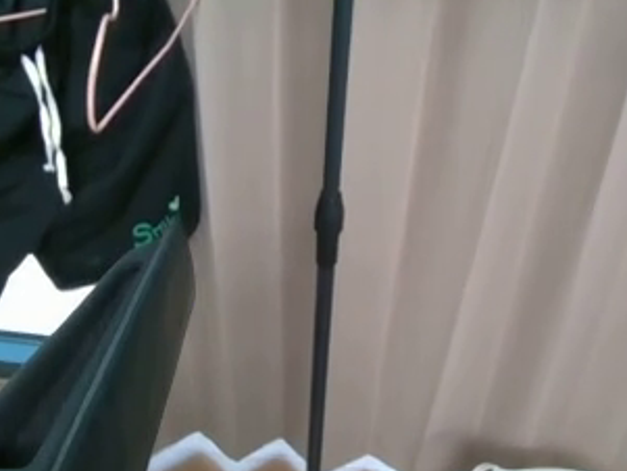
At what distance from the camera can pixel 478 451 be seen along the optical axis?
53.77 inches

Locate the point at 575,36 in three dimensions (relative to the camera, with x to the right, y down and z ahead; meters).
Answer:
(0.346, -0.262, 0.874)

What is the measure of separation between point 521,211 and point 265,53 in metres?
0.45

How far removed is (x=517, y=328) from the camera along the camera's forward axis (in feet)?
3.82

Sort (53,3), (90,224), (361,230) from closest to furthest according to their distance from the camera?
(53,3)
(90,224)
(361,230)

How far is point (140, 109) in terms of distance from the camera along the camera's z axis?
0.90 m

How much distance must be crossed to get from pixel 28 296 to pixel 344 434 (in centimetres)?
80.8

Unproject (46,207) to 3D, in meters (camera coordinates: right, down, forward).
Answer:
(-0.315, -0.032, 0.854)

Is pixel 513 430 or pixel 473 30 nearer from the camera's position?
pixel 473 30

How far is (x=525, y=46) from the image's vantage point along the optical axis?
34.55 inches

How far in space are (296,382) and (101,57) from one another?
29.49 inches

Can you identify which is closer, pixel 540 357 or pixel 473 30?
pixel 473 30

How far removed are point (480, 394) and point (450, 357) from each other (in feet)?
0.48

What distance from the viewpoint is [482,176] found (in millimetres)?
992

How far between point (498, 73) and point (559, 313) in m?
0.43

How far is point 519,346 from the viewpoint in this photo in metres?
1.18

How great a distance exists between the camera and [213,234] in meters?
1.10

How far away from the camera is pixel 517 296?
1.13m

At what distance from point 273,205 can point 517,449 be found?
26.90 inches

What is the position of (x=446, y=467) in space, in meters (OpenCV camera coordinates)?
(0.285, 0.495, 1.394)

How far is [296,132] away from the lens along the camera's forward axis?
1051mm

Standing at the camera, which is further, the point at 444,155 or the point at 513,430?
the point at 513,430

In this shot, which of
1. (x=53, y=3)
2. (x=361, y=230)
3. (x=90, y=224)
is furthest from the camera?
(x=361, y=230)
